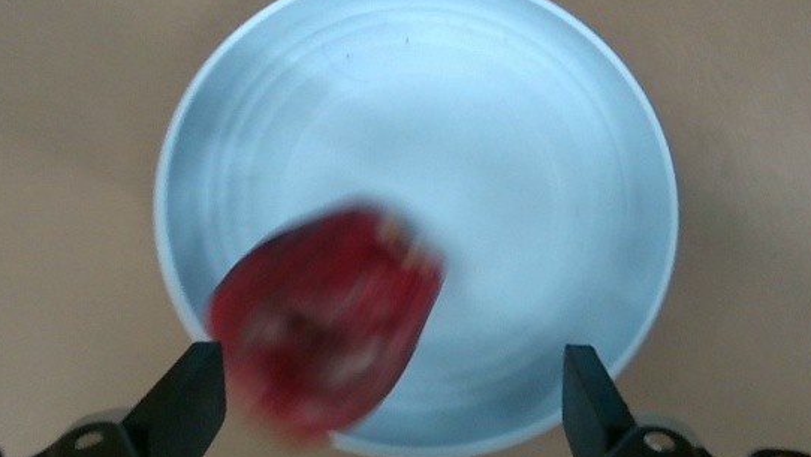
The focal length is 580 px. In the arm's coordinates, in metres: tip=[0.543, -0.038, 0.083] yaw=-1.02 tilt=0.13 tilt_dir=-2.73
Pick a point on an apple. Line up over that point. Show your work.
Apple: at (329, 321)
Going straight down, the gripper lands at: (399, 330)
Offset right in the picture ~ -0.021 m
Offset up in the picture ~ 0.007 m
Picture right, in the arm's axes = (cos(yaw), sin(yaw)) = (cos(-1.02), sin(-1.02)) = (0.523, -0.852)
Picture up, in the arm's axes = (-sin(yaw), cos(yaw)) = (0.852, 0.523)
Move = offset right * picture right + offset up * picture up = -0.021 * (0.523, -0.852) + 0.007 * (0.852, 0.523) = (-0.005, 0.022) m
New position = tip + move = (0.543, -0.038) + (-0.005, 0.022) = (0.538, -0.016) m
Length of the move = sqrt((-0.005)**2 + 0.022**2) = 0.023 m
Lined up before the move (within 0.02 m)? 0.023 >= 0.02, so no
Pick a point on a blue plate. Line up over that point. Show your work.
Blue plate: at (545, 138)
Going straight down, the gripper lands at: (399, 330)
Offset right in the picture ~ 0.057 m
Offset up in the picture ~ 0.053 m
Picture right, in the arm's axes = (cos(yaw), sin(yaw)) = (cos(-1.02), sin(-1.02)) = (0.523, -0.852)
Picture up, in the arm's axes = (-sin(yaw), cos(yaw)) = (0.852, 0.523)
Move = offset right * picture right + offset up * picture up = 0.057 * (0.523, -0.852) + 0.053 * (0.852, 0.523) = (0.075, -0.021) m
New position = tip + move = (0.543, -0.038) + (0.075, -0.021) = (0.618, -0.059) m
Length of the move = sqrt(0.075**2 + (-0.021)**2) = 0.078 m
Lined up before the move (within 0.02 m)? 0.078 >= 0.02, so no
